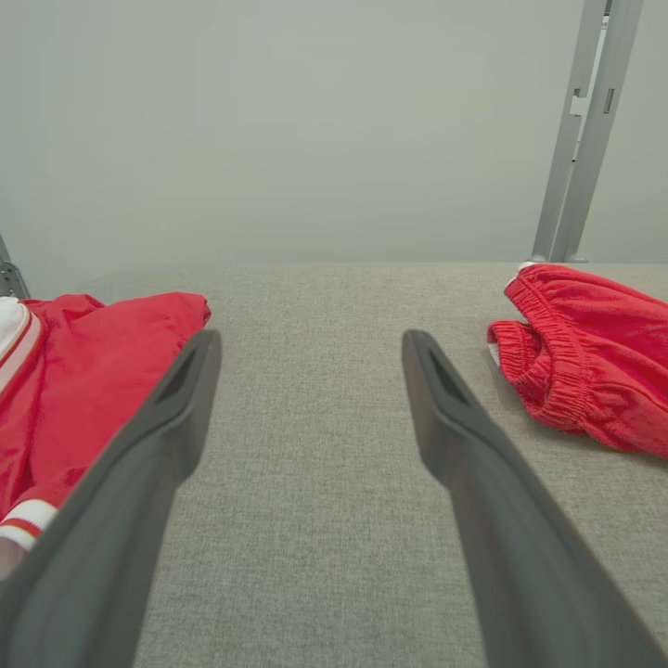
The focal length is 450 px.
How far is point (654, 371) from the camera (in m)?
0.239
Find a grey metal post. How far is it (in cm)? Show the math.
Pixel: (596, 105)
Edges: (561, 123), (609, 134)
Span in pixels = sqrt((609 - 561)^2 + (134 - 123)^2) = 49 px
True span ≈ 7.6 cm
Distance from the camera = focal length * true span / span in pixels = 450 * 7.6 / 49 = 69.8 cm
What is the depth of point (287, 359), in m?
0.326
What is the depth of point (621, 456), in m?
0.236
